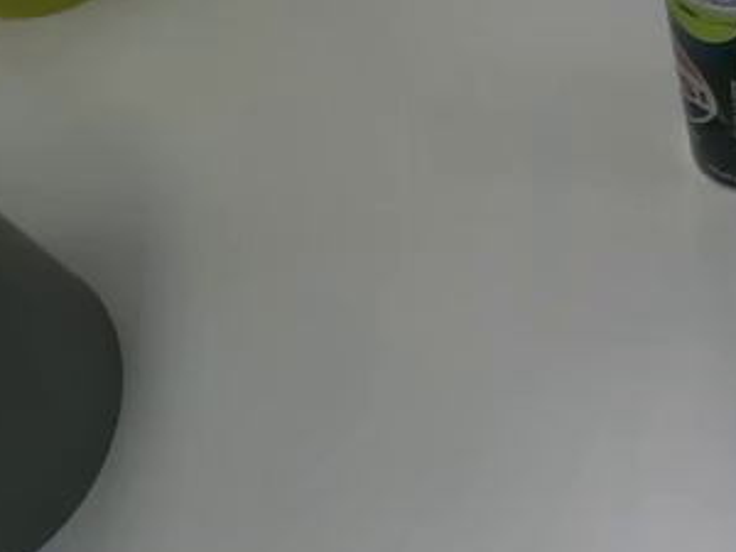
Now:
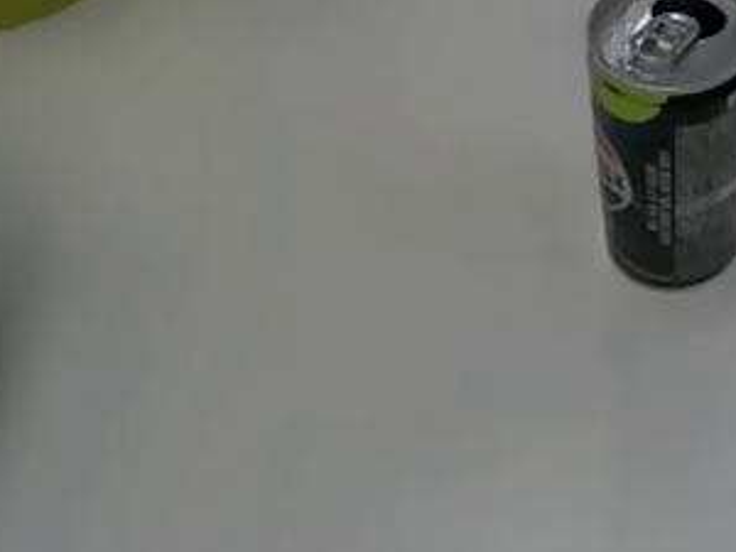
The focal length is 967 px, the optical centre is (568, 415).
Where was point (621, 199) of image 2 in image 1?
[706, 113]
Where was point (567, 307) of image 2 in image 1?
[660, 221]
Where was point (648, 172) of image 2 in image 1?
[733, 88]
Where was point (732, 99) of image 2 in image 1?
out of view
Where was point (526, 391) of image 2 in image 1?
[630, 309]
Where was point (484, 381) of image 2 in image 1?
[589, 304]
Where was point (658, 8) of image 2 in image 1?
out of view
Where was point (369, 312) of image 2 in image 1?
[470, 248]
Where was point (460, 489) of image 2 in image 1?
[580, 410]
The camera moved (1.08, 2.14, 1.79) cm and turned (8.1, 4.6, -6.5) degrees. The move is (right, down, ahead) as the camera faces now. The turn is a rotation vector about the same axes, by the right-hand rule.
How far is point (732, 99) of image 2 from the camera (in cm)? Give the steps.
Same point in image 1: out of view, so can't triangulate
Depth by eye ≈ 28.4 cm
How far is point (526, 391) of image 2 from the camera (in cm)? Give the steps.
Same point in image 1: (630, 309)
Lens distortion: small
Corrected for the turn = (630, 309) rotated by (-8.1, -4.6, 6.5) degrees = (556, 449)
Shift in y = 449 − 391 = 58 px
Pixels from centre = 449 − 415 = 34 px
Depth = (focal length × move down − pixels from centre × move ahead) / shift = (967 × 2.14 − 34 × 1.79) / 58 = (2069.38 − 60.86) / 58 = 2008.52 / 58 = 34.6 cm
